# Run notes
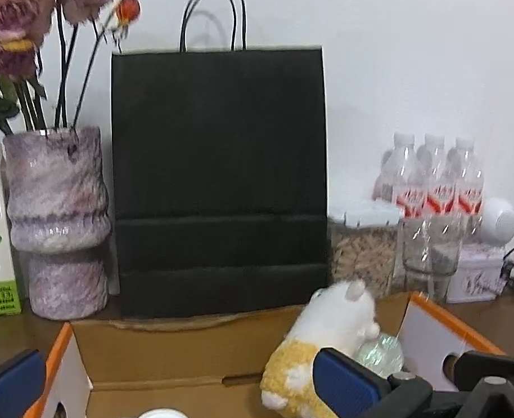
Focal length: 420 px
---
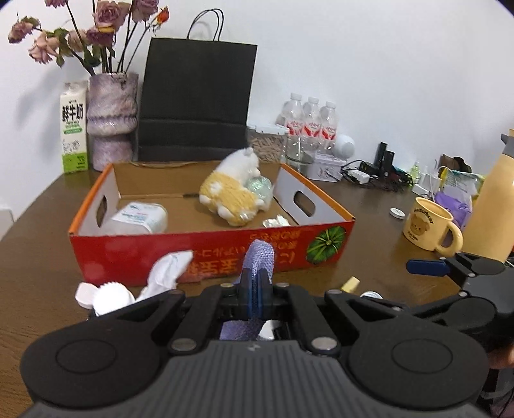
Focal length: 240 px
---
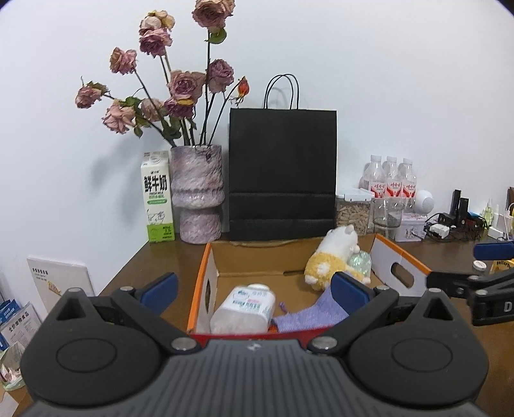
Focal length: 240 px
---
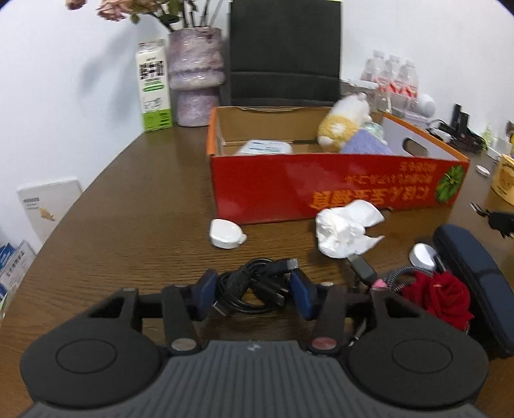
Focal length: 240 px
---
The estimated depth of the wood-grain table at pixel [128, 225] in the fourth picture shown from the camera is 22.8 cm.
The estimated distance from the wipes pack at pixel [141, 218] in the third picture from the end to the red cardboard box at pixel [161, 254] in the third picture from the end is 7.7 cm.
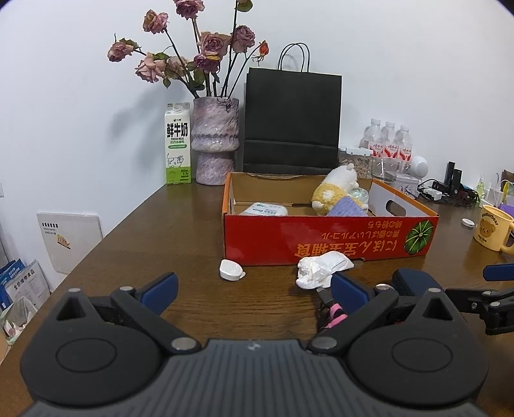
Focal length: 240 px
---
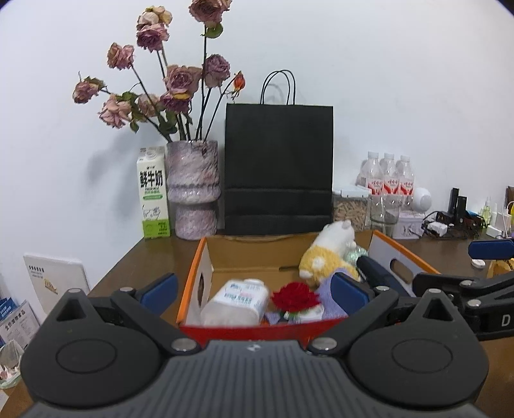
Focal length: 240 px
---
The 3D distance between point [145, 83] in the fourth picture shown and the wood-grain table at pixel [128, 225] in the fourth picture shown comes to 41.5 cm.
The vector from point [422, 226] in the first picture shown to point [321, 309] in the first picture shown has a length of 30.7 cm.
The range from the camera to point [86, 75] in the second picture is 45.2 cm.
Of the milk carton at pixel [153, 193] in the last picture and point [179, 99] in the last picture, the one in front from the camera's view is point [179, 99] in the last picture.
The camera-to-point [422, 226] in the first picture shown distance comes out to 56.2 cm.
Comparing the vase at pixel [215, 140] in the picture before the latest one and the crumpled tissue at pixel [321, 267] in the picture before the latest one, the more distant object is the vase.
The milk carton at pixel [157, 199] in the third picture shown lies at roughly 56.8 cm from the camera.
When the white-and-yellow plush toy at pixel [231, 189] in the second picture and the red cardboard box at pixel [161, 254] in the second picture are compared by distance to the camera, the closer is the red cardboard box.
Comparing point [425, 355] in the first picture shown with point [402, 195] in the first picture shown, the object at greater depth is point [402, 195] in the first picture shown.
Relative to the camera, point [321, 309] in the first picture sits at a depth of 32.2 cm.
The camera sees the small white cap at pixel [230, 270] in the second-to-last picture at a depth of 26.8 cm.
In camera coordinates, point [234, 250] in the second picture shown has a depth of 24.3 cm.
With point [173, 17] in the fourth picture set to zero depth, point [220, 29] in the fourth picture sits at 5.6 cm.
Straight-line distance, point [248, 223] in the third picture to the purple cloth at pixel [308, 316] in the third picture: 30.3 cm.
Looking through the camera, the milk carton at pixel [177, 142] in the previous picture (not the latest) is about 61.8 cm away.
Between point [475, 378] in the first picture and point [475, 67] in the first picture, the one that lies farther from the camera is point [475, 67] in the first picture.
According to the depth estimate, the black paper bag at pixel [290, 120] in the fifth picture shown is 58.7 cm from the camera.
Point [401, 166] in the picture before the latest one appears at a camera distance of 68.0 cm.
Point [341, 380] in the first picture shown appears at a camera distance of 12.2 cm.
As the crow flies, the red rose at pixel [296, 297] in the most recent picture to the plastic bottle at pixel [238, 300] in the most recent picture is 7.1 cm.
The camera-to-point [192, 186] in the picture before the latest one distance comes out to 63.7 cm.
